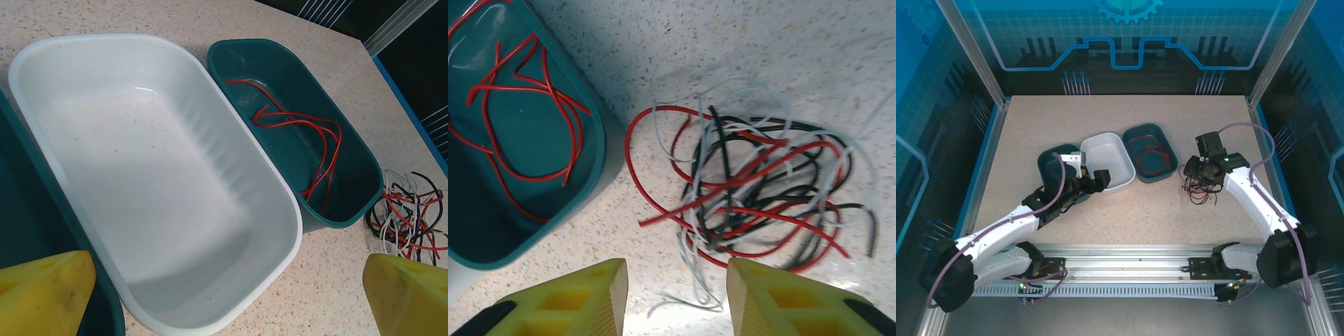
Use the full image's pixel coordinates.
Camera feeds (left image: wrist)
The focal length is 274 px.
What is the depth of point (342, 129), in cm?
35.7
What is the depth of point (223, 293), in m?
0.213
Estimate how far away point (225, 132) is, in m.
0.274
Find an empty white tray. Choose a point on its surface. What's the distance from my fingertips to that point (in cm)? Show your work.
Where the fingertips would meet: pixel (227, 267), depth ~ 9.3 cm
Empty white tray: pixel (42, 63), depth ~ 20.8 cm
Forward = object depth - fingertip depth = 20.8 - 9.3 = 11.5 cm
Right of the fingertips ~ -14.1 cm
Down from the fingertips ~ -11.5 cm
Distance = sqrt(forward**2 + right**2 + down**2) = sqrt(11.5**2 + (-14.1)**2 + (-11.5)**2) = 21.5 cm
